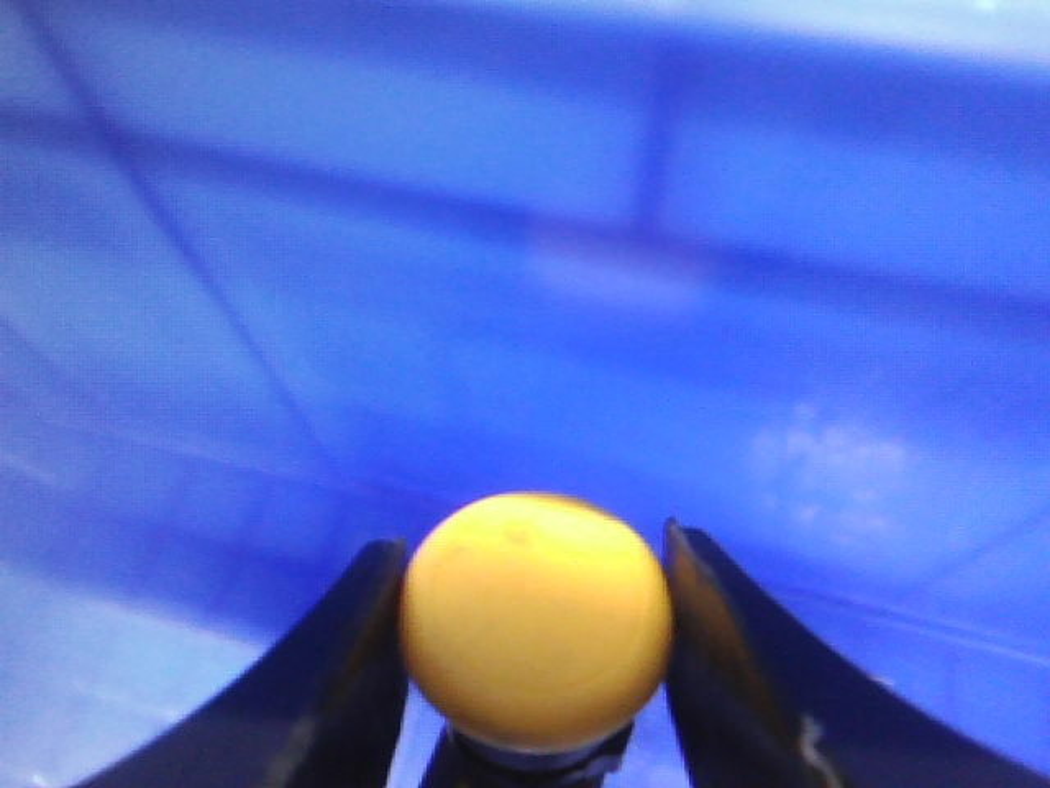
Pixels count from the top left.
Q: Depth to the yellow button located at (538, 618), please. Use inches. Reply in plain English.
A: The z-distance from the camera to the yellow button located at (538, 618) is 3.4 inches.
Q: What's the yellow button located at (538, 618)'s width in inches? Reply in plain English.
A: The estimated width of the yellow button located at (538, 618) is 1.2 inches.
